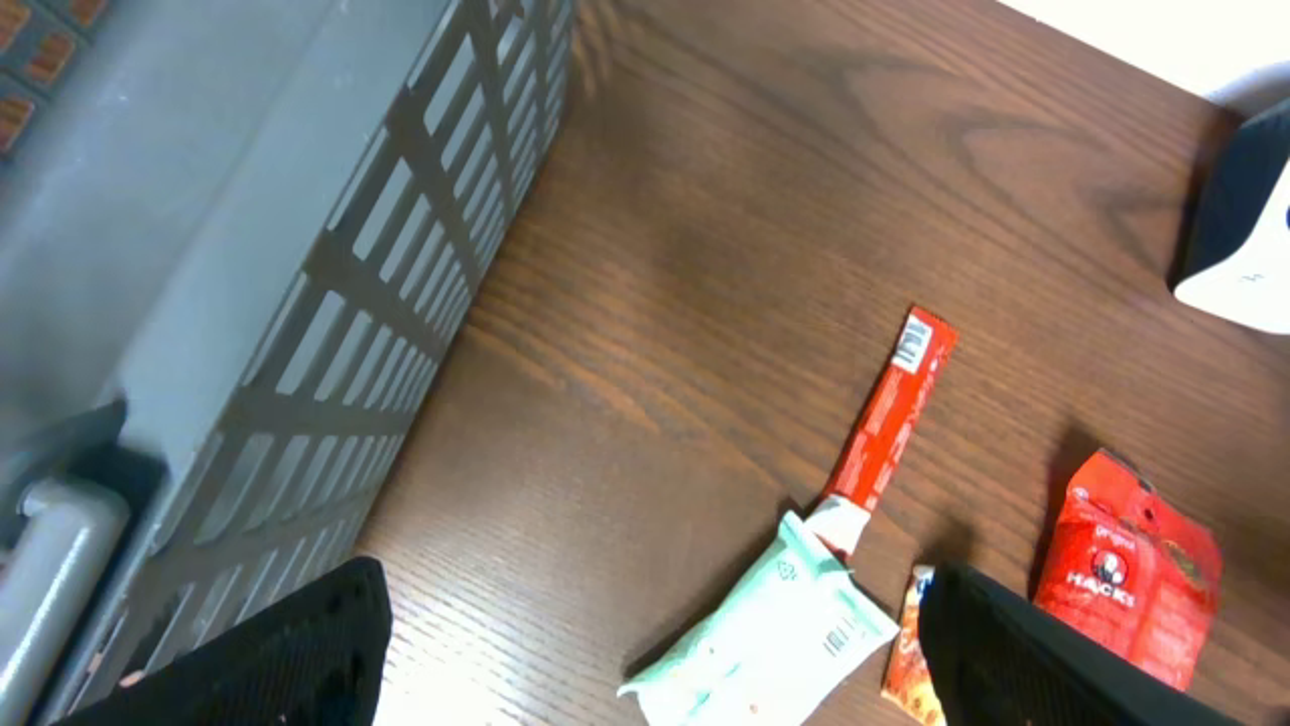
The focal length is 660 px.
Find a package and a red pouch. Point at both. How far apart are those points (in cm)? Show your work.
Package: pixel (908, 684), depth ≈ 33.9 cm
Red pouch: pixel (1135, 561), depth ≈ 33.8 cm
Offset across the image ≈ 13.5 cm
Depth offset = 33.9 − 33.8 = 0.1 cm
Straight-line distance = √(offset across the image² + depth offset²) = √(13.5² + 0.1²) = 13.5 cm
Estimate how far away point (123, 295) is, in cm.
33.0
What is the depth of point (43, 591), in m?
0.08
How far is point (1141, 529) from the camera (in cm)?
36.1
